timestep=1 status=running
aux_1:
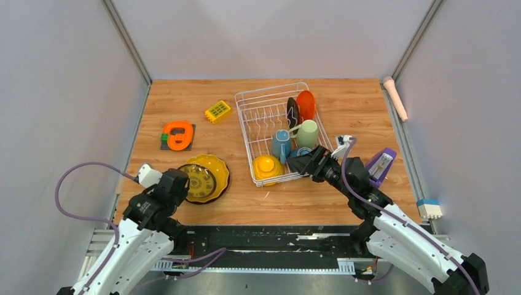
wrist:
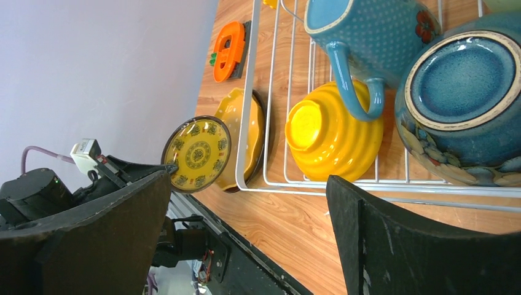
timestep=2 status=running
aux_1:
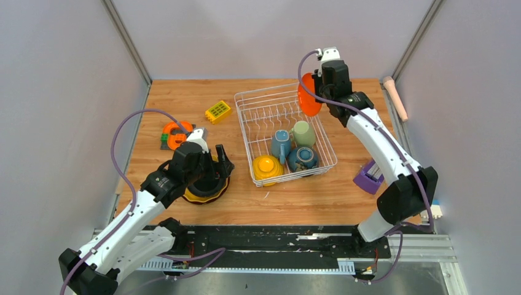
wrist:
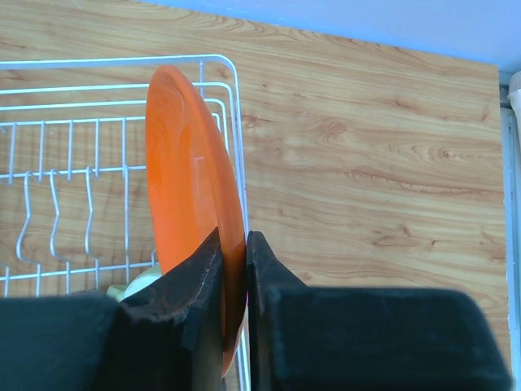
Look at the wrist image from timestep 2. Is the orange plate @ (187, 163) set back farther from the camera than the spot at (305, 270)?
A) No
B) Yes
A
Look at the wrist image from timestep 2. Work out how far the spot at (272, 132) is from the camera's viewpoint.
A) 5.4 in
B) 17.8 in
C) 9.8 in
B
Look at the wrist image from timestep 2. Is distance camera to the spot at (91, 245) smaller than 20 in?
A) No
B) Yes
B
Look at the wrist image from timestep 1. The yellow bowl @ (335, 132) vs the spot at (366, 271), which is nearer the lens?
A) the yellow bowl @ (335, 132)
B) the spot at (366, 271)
B
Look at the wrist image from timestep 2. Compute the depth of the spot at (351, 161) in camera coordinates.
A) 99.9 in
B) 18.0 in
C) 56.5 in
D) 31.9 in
B
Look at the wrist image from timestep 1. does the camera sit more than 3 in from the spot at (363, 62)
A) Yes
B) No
A
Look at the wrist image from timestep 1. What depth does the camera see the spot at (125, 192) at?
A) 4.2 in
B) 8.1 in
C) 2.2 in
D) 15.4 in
A
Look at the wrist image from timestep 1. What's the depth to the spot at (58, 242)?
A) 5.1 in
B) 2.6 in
B
